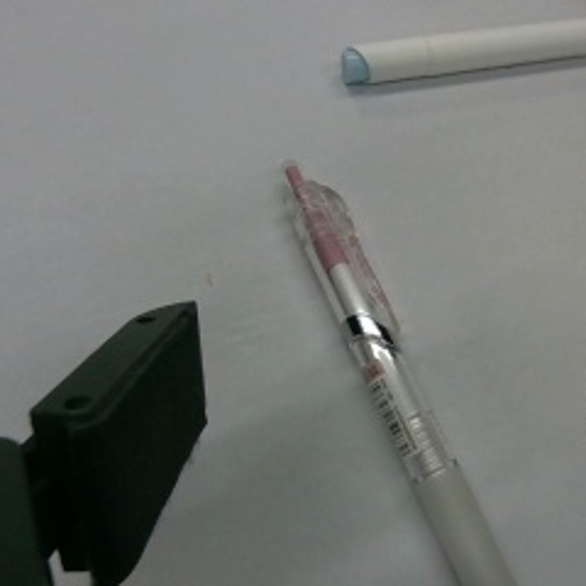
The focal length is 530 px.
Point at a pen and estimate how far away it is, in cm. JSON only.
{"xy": [323, 223], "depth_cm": 14.9}
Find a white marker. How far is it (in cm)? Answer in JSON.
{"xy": [516, 45], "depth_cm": 18.4}
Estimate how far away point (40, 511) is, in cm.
6.0
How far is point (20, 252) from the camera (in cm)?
14.4
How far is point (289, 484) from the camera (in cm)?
12.4
